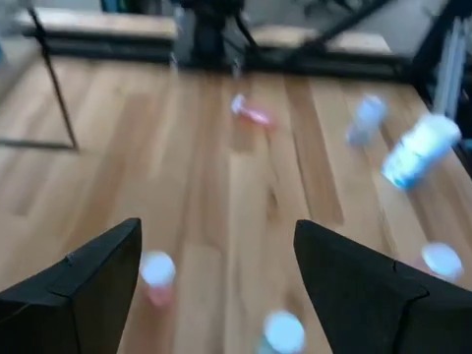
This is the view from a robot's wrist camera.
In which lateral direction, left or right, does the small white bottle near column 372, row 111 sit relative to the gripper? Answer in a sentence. In this image, the small white bottle near column 372, row 111 sits on the gripper's right.
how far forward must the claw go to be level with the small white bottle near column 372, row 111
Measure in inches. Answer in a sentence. Moving straight along its axis, the tool tip reaches the level of the small white bottle near column 372, row 111 after 12.3 inches.
